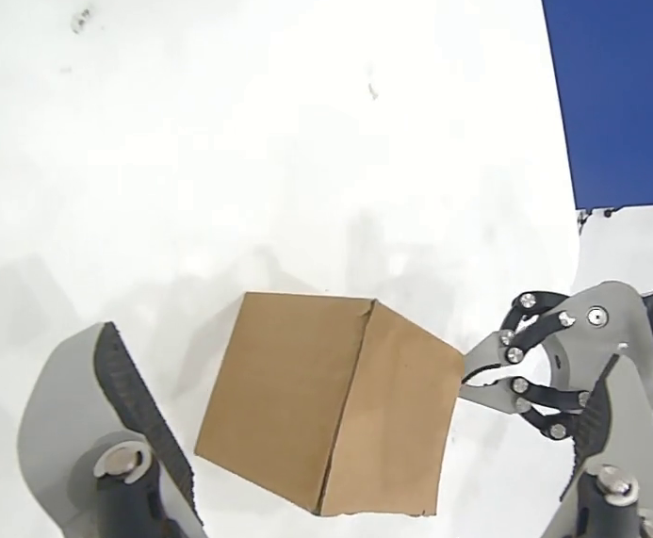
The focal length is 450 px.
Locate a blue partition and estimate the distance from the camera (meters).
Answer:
(627, 22), 0.838 meters

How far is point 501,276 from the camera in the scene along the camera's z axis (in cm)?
42.4

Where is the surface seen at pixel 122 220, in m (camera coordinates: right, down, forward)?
(-0.078, -0.018, 0.185)

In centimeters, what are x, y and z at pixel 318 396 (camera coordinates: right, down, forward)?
(-0.3, 4.7, 16.5)

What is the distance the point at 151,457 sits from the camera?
75mm

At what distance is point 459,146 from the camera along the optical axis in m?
0.36

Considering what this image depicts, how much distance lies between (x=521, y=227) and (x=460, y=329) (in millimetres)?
148

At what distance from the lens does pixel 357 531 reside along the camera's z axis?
0.921 ft

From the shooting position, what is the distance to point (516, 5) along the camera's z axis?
1.386 feet

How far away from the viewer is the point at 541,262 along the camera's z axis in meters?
0.49

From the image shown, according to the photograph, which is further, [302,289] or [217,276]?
[302,289]

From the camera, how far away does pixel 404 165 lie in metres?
0.31

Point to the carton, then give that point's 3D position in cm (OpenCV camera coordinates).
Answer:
[329, 412], at (0.1, 5.1, 15.9)

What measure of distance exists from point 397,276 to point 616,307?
0.447 ft

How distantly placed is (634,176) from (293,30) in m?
1.04

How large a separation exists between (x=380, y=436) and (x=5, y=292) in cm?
14.1

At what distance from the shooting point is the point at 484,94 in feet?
1.26

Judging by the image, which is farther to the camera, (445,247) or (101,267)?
(445,247)

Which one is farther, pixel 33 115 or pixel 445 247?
pixel 445 247
